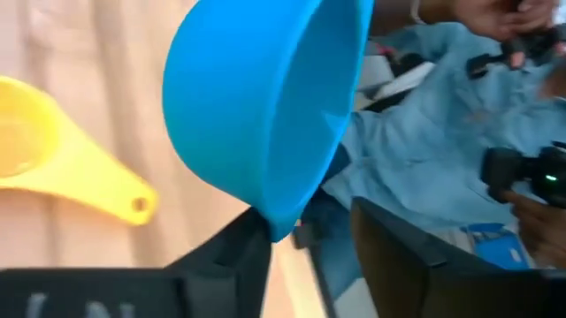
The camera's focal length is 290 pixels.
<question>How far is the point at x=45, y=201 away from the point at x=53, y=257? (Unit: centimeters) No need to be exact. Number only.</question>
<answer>4</answer>
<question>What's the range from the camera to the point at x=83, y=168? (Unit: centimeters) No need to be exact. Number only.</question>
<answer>18</answer>
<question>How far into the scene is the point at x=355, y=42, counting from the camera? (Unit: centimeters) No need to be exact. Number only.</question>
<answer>12</answer>
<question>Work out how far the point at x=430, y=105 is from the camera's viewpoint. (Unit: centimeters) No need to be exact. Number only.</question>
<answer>57</answer>
